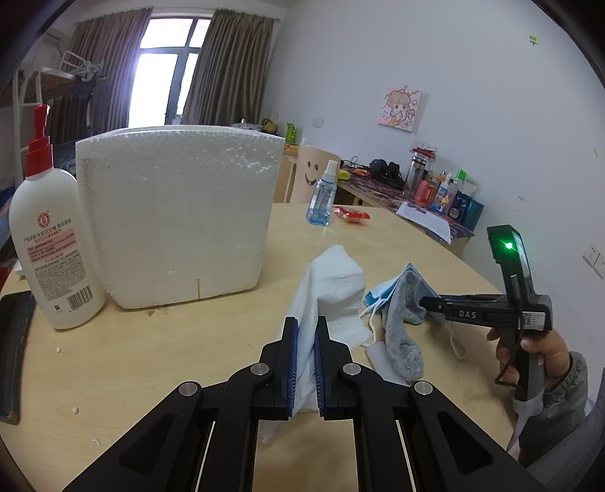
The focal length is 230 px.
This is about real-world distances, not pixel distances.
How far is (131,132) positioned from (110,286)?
132 mm

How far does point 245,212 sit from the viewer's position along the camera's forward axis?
195 millimetres

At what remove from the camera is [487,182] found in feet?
2.742

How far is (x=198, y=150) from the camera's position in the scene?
0.142 metres

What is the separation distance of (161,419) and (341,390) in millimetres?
60

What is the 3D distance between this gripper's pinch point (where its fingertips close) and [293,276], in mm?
168

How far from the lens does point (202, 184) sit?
6.27 inches

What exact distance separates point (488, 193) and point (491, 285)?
2.371 feet

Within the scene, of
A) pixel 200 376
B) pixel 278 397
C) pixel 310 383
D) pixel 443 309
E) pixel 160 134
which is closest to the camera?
pixel 278 397

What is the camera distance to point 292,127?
2.144 meters

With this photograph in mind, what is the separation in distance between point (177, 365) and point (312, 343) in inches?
4.93

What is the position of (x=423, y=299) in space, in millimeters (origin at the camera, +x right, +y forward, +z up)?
(143, 250, -42)

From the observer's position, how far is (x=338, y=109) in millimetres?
1628

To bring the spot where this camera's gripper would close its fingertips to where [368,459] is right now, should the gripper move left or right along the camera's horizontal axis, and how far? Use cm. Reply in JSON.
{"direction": "right", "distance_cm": 1.6}

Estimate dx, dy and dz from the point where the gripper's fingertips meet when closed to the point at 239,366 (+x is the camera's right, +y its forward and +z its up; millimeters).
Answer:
(-53, 43, -50)

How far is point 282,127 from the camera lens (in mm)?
2440

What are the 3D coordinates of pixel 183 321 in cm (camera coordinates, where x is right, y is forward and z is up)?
(-11.3, 19.4, -5.4)

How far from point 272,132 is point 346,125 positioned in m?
1.233

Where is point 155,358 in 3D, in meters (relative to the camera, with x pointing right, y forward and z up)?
(-0.123, 0.153, -0.078)

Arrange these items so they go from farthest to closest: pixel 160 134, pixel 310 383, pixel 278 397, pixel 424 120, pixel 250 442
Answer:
pixel 424 120 > pixel 160 134 > pixel 310 383 > pixel 278 397 > pixel 250 442

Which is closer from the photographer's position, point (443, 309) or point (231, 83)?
point (443, 309)

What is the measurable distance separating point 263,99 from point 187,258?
11.786 ft

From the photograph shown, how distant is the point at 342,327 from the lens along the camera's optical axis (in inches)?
5.33

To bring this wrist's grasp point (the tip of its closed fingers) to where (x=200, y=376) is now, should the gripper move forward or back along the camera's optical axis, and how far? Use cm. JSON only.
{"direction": "forward", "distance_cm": 2.5}

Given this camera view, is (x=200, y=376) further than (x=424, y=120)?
No

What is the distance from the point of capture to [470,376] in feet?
0.660

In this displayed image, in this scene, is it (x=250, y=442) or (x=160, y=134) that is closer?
(x=250, y=442)
